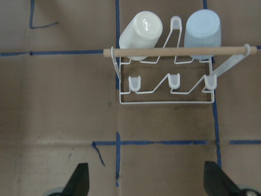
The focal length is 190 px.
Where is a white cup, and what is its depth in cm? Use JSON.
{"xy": [140, 30], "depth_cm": 33.5}
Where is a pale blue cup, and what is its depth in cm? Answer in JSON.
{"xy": [202, 32], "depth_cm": 34.6}
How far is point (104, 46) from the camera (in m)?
0.50
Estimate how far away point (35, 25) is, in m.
0.52
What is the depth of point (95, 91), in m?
0.49
